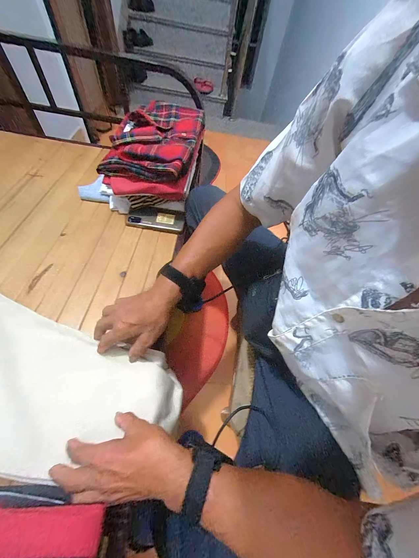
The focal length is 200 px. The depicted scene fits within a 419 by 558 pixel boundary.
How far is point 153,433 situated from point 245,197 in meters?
0.36

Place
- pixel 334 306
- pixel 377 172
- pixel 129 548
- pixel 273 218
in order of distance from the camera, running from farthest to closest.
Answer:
1. pixel 129 548
2. pixel 273 218
3. pixel 334 306
4. pixel 377 172

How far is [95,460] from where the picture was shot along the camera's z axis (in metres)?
0.25

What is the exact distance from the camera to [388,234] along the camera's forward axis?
0.17 metres

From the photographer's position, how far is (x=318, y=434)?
327 mm

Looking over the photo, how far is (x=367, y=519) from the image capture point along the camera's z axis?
0.19m

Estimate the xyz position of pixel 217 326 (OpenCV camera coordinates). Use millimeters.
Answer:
(33, 195, 827)

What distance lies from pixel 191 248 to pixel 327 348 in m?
0.25

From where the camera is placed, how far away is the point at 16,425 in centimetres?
34.0

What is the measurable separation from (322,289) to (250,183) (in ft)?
0.61

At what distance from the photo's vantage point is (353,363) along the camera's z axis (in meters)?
0.21

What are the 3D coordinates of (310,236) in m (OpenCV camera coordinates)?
(0.108, -0.045, 0.216)

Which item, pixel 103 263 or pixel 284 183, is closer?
pixel 284 183

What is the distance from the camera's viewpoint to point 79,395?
1.176 ft

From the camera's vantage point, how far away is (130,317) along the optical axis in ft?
1.10

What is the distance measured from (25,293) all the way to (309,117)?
57.8 centimetres

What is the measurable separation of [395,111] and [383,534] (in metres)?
0.33

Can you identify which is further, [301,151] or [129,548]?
[129,548]

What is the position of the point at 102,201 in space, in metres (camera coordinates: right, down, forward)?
(-0.319, -0.231, 0.604)

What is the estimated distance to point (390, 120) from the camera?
0.14 meters

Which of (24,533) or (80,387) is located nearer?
(24,533)

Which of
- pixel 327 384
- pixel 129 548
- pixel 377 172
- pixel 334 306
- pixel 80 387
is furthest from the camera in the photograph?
pixel 129 548

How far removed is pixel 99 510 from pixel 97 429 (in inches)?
4.78
